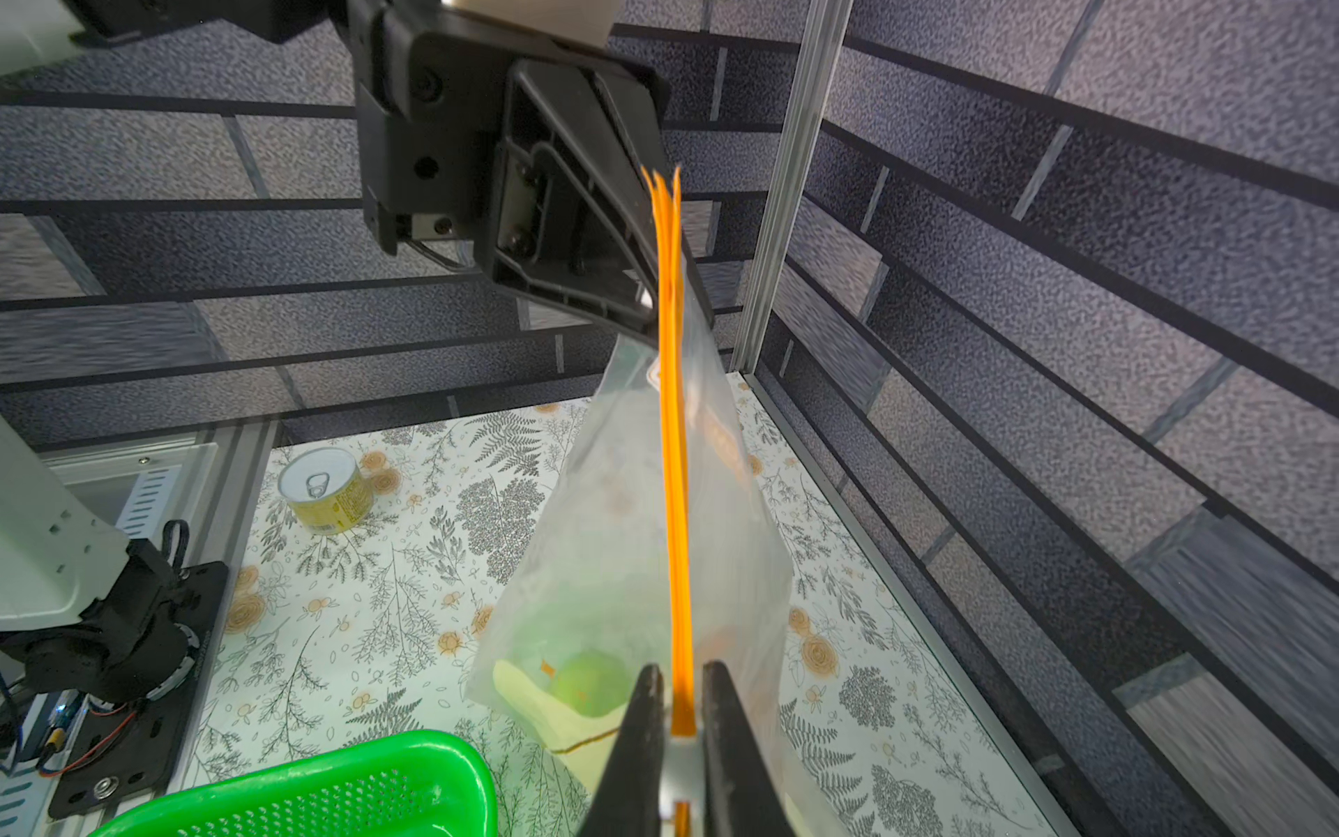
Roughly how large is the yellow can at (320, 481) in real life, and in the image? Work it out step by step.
Physical size ≈ 9.4 cm
Edge pixels: (302, 455), (352, 526)
Size in pixels = √((352 − 302)² + (526 − 455)²) = 87 px
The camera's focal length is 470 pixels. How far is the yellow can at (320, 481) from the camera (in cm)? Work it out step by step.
Depth = focal length × physical size ÷ size in pixels = 470 × 9.4 ÷ 87 = 50.8 cm
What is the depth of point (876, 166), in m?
0.56
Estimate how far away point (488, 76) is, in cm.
11.9
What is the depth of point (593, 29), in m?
0.15
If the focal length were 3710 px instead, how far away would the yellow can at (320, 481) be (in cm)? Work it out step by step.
Depth = focal length × physical size ÷ size in pixels = 3710 × 9.4 ÷ 87 = 400.9 cm
